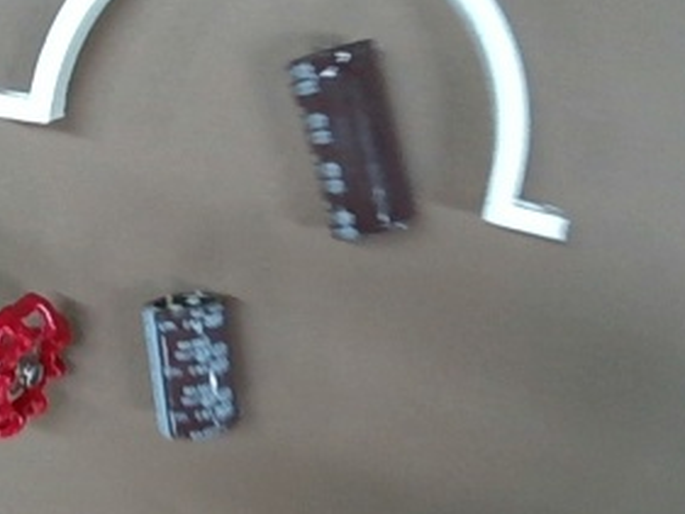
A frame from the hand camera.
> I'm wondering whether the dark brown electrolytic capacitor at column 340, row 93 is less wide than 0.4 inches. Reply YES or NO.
NO.
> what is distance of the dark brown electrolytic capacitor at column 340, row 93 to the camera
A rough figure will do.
0.30 metres or so.
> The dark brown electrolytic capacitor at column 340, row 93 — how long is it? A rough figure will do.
About 0.06 metres.
